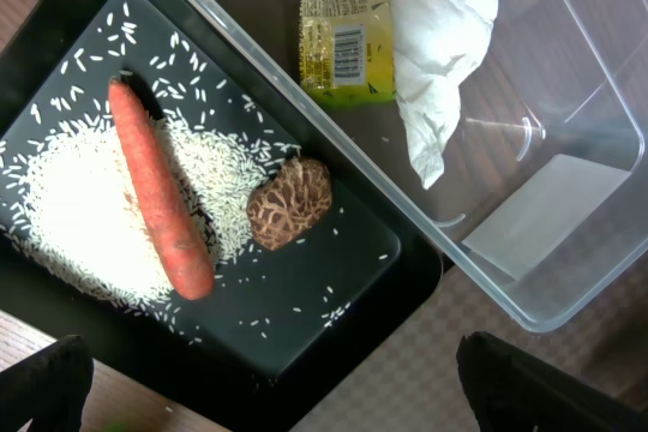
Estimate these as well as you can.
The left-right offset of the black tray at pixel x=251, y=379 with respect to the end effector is 0.019 metres to the left.
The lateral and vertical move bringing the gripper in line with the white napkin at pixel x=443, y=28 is 0.094 metres to the right and 0.072 metres up.
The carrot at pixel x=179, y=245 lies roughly 0.146 metres from the fingertips.
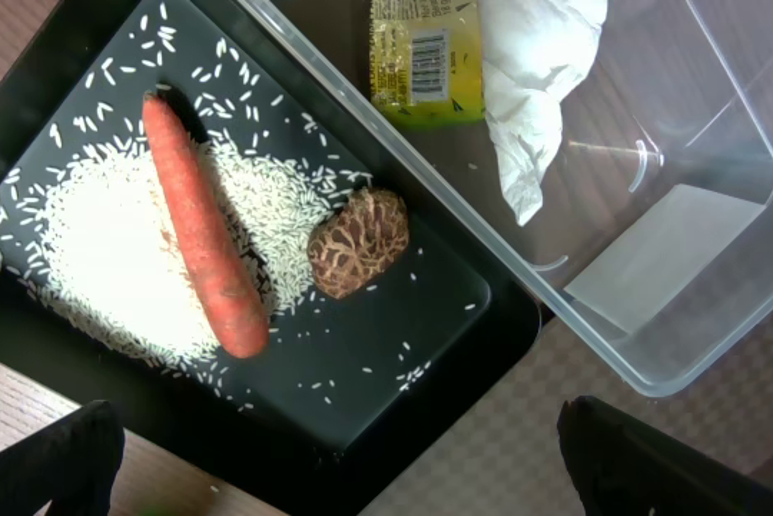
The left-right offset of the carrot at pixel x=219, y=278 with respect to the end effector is 0.059 metres to the left.
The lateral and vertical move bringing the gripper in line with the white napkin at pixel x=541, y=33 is 0.094 metres to the right and 0.072 metres up.
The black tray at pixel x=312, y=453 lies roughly 0.235 metres from the fingertips.
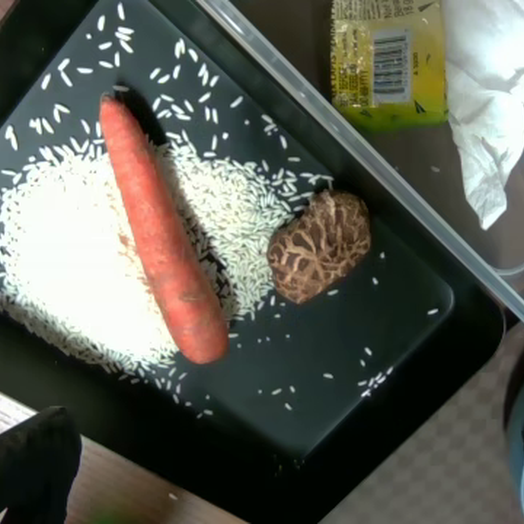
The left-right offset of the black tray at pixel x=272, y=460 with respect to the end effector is 0.019 metres to the left.
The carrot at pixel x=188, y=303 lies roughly 0.146 metres from the fingertips.
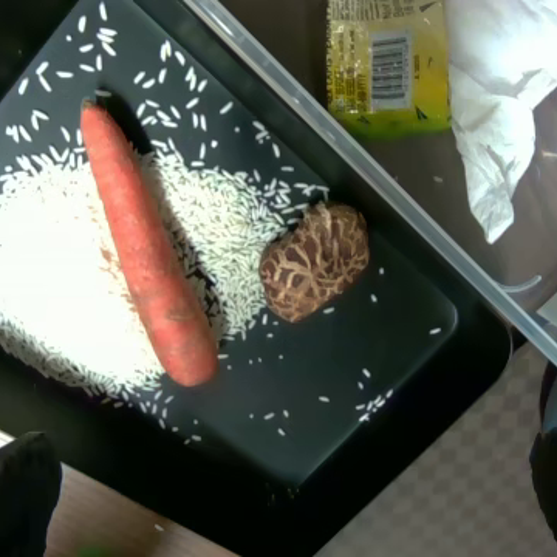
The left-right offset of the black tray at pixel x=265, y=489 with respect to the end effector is 0.019 metres to the left.
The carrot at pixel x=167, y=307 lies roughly 0.146 metres from the fingertips.
